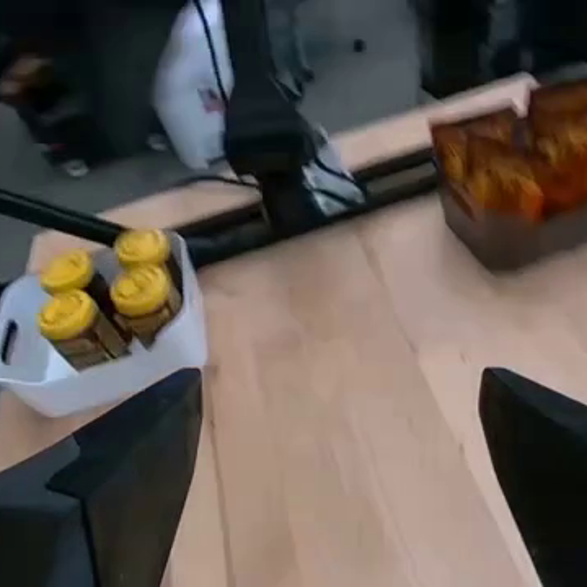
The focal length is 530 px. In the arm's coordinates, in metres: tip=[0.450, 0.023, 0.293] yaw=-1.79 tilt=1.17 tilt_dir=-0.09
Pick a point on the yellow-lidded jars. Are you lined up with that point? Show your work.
Yellow-lidded jars: at (147, 292)
Spot straight below the gripper: below the picture
Offset right in the picture ≈ -0.192 m
Offset up in the picture ≈ 0.255 m
Picture right, in the arm's axes = (cos(yaw), sin(yaw)) = (cos(-1.79), sin(-1.79)) = (-0.217, -0.976)
Picture up, in the arm's axes = (-sin(yaw), cos(yaw)) = (0.976, -0.217)
Move = offset right × picture right + offset up × picture up = -0.192 × (-0.217, -0.976) + 0.255 × (0.976, -0.217) = (0.291, 0.132) m
Goal = tip + move = (0.450, 0.023) + (0.291, 0.132) = (0.741, 0.155) m
Distance to move = √(0.291² + 0.132²) = 0.320 m
Lined up (within 0.02 m)? 0.320 ≥ 0.02, so no
